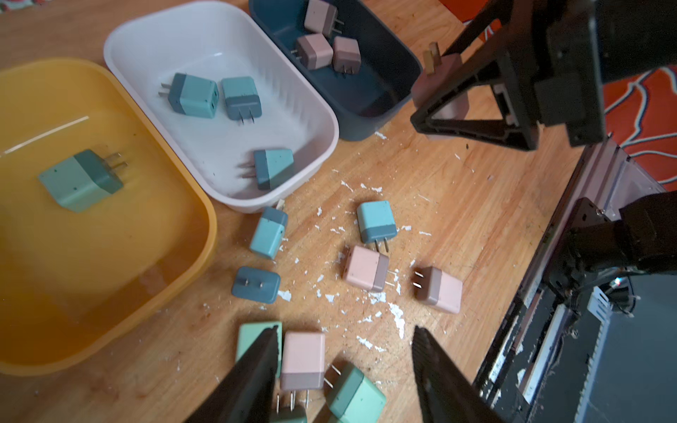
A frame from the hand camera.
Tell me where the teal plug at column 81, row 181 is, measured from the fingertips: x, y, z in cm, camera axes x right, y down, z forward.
[-25.1, -7.1, 13.2]
